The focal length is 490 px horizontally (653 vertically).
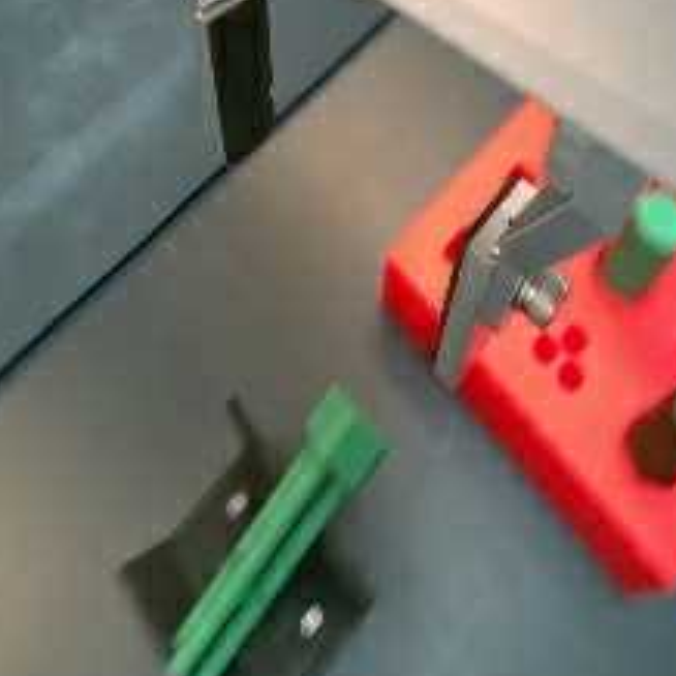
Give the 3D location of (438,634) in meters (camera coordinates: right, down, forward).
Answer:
(0.065, 0.144, 0.317)

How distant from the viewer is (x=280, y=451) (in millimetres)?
356

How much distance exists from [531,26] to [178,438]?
33.5 cm

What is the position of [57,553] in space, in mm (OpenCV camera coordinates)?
(-198, 114, 332)

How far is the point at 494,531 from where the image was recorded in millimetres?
338

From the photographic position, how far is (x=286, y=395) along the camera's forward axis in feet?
1.214

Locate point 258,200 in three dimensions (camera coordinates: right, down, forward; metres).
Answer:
(-0.071, -0.093, 0.428)

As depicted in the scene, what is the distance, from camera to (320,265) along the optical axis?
407mm

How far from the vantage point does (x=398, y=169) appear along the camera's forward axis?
43.9 cm

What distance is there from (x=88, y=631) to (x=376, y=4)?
48.5 cm

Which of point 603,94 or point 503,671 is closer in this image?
point 603,94

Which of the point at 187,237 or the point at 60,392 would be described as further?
the point at 187,237

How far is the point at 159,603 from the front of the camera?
296 millimetres

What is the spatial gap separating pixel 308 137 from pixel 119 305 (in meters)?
0.204

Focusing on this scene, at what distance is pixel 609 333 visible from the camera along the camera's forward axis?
33.1cm

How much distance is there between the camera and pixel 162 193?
0.410 meters

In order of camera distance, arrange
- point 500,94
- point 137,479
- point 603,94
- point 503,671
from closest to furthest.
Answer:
point 603,94 → point 503,671 → point 137,479 → point 500,94

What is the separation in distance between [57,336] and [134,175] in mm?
119

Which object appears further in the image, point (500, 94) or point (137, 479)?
point (500, 94)

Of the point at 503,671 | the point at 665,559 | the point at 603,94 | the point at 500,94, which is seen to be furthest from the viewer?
the point at 500,94

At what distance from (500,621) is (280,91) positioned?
0.375m

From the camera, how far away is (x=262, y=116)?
15.3 cm

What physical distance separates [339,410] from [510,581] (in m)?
0.163
